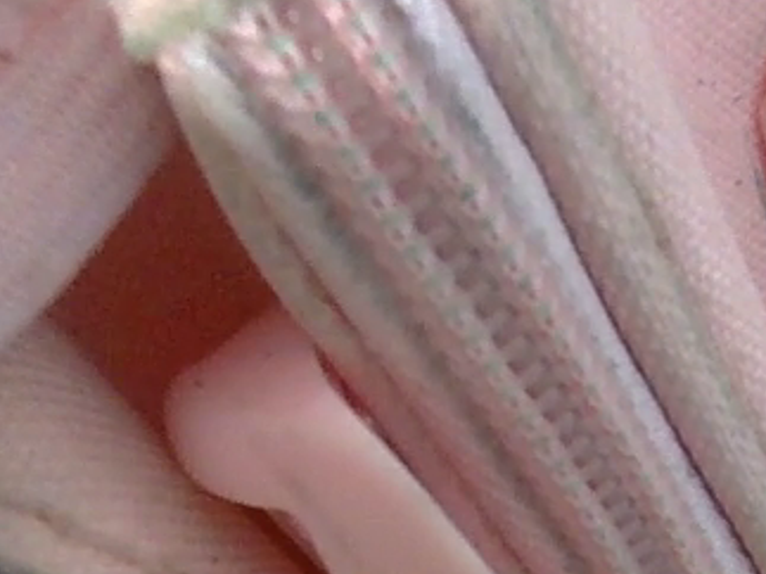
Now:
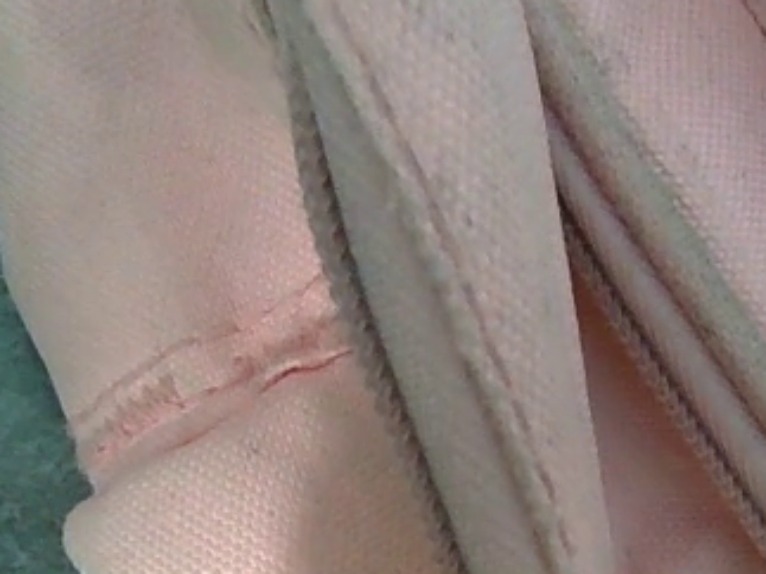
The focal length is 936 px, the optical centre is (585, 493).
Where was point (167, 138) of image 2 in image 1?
out of view
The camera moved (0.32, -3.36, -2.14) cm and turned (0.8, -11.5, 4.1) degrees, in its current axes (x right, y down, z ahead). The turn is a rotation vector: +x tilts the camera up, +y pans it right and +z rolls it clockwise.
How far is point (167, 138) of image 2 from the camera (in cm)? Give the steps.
Same point in image 1: out of view, so can't triangulate
Depth ≈ 9.1 cm
